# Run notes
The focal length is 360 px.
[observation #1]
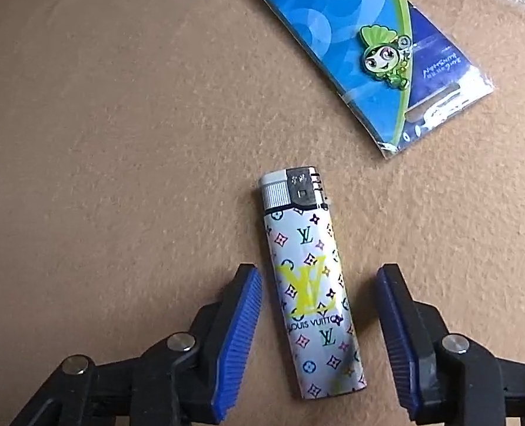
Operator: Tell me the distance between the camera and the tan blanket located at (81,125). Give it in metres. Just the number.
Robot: 0.170
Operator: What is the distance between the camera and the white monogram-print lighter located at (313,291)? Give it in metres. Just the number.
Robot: 0.118
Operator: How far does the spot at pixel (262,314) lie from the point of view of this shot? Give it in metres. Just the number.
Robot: 0.131
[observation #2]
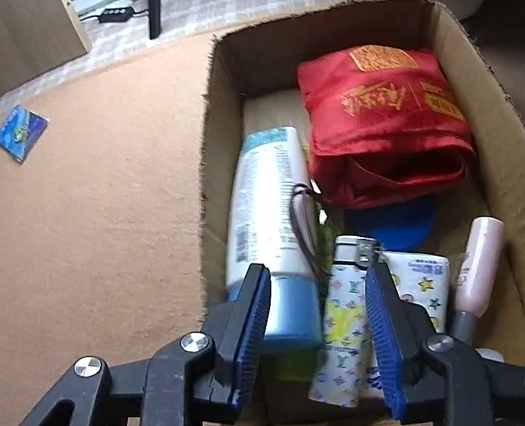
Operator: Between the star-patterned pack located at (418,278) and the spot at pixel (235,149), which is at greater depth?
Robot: spot at pixel (235,149)
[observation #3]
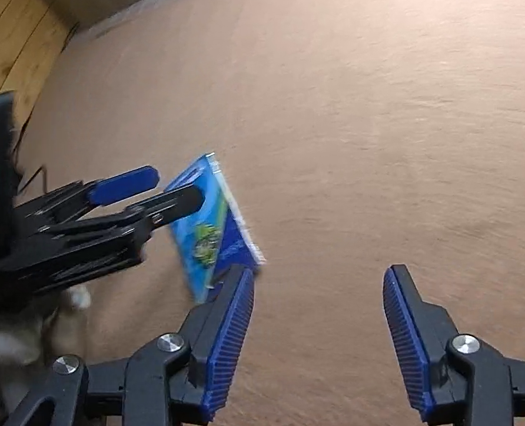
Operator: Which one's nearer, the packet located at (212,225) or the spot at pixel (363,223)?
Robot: spot at pixel (363,223)
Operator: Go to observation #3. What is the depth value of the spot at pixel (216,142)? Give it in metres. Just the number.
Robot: 0.297
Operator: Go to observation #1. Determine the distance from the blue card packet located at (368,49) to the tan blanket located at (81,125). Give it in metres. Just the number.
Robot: 0.146
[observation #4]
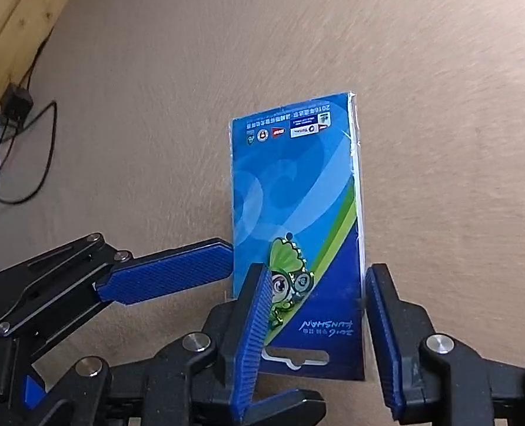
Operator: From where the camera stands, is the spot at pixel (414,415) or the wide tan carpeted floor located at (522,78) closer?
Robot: spot at pixel (414,415)
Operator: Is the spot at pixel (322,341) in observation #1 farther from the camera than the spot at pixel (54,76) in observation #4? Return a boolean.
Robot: False
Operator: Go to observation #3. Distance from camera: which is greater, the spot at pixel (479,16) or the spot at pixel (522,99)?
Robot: spot at pixel (479,16)
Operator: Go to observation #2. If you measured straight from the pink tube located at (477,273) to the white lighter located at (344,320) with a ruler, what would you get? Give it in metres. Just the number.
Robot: 0.075
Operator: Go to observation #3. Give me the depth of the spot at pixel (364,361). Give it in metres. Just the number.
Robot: 0.185
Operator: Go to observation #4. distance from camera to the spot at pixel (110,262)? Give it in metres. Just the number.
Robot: 0.133
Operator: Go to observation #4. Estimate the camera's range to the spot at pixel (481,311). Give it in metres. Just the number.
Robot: 0.122
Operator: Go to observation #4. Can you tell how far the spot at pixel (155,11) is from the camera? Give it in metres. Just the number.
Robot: 0.305
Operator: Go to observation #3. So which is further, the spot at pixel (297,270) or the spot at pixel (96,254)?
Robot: spot at pixel (297,270)
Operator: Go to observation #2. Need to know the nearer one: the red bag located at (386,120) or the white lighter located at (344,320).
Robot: white lighter
